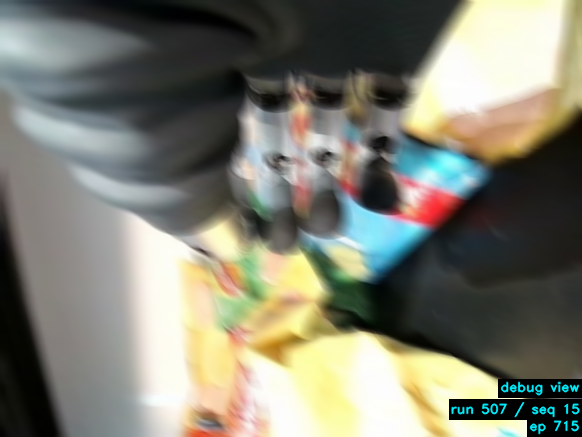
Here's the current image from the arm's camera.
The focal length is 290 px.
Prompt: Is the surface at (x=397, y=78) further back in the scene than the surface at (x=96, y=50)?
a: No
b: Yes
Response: b

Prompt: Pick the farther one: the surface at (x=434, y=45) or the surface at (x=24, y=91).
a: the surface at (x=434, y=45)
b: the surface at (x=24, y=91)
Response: a

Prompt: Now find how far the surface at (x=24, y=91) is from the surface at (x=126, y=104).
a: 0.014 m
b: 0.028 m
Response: a

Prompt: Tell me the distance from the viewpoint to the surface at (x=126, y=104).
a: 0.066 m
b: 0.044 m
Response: b

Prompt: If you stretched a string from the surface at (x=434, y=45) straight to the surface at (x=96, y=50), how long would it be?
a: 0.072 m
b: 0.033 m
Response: a

